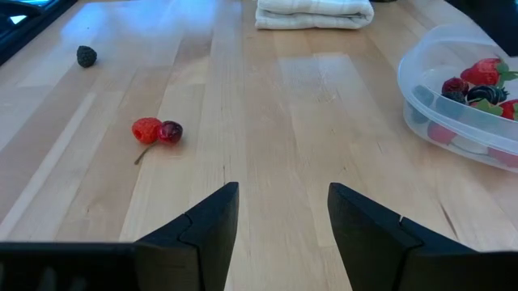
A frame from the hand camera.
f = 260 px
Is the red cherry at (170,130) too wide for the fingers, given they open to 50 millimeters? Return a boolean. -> False
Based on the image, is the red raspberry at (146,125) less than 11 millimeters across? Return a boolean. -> False
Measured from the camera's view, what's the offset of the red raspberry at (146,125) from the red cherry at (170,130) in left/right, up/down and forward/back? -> 23 millimeters to the left, 5 millimeters up, 3 millimeters forward
